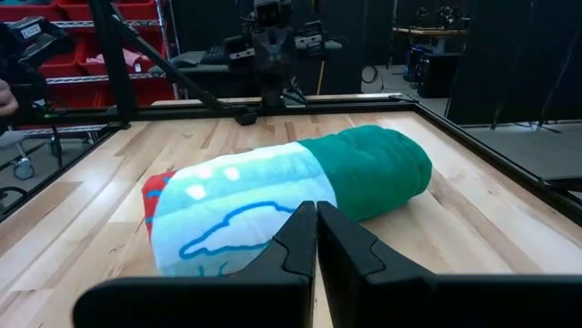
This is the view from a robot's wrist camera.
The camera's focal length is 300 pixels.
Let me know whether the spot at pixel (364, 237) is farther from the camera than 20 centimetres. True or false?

false

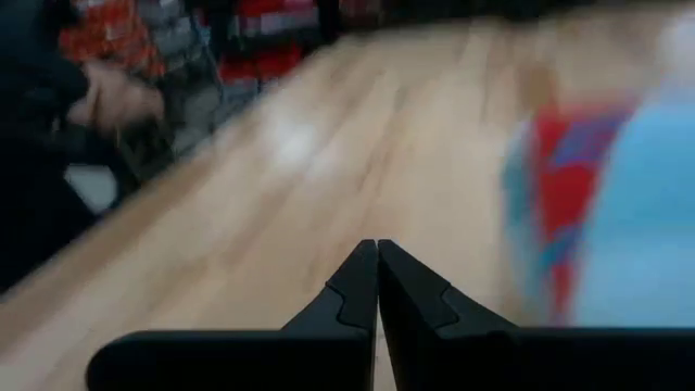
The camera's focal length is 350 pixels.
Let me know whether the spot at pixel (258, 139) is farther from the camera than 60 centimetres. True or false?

false

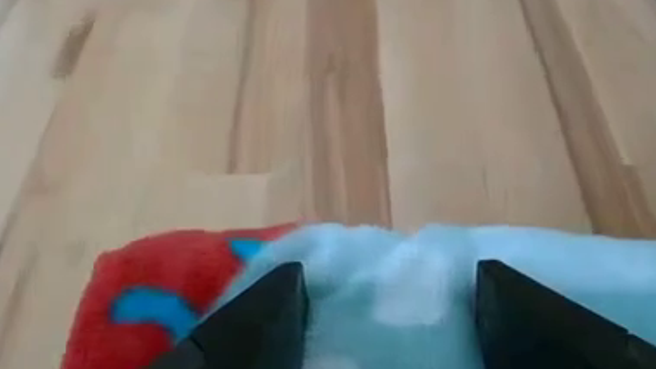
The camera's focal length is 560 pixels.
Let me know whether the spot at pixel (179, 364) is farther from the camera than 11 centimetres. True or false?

false

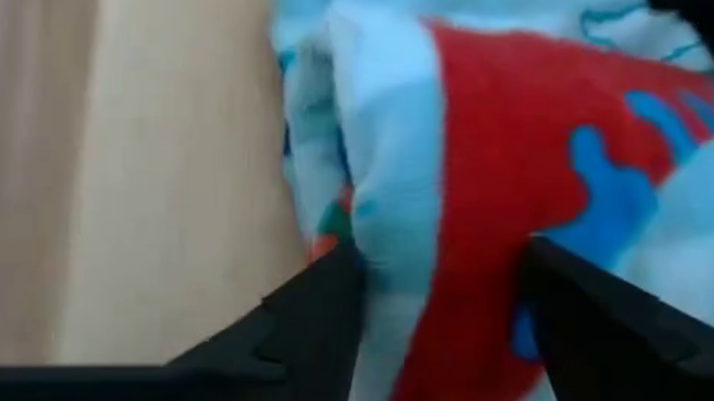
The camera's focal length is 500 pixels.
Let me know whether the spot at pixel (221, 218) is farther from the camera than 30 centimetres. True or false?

false

